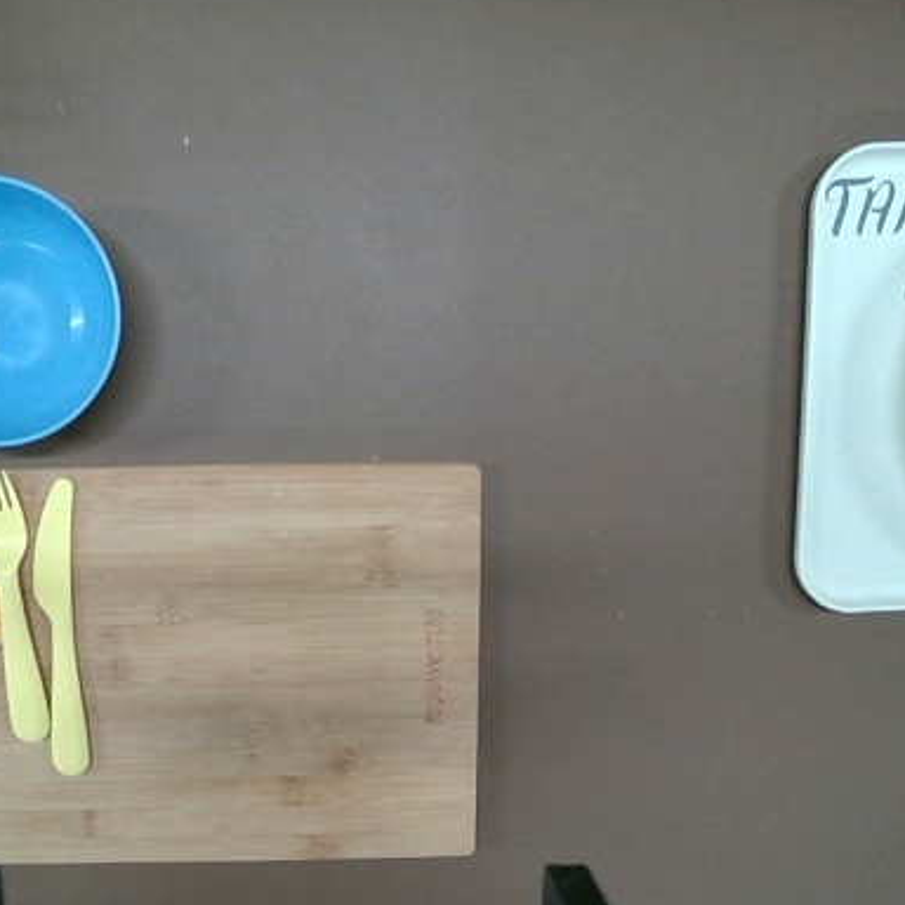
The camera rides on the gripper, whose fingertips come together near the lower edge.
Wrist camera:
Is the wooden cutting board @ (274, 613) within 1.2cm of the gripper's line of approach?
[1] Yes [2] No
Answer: [2]
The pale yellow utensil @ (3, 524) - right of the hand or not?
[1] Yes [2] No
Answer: [2]
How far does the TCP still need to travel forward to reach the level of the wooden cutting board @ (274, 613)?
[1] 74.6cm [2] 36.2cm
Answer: [2]
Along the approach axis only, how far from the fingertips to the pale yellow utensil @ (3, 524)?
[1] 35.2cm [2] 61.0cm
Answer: [1]
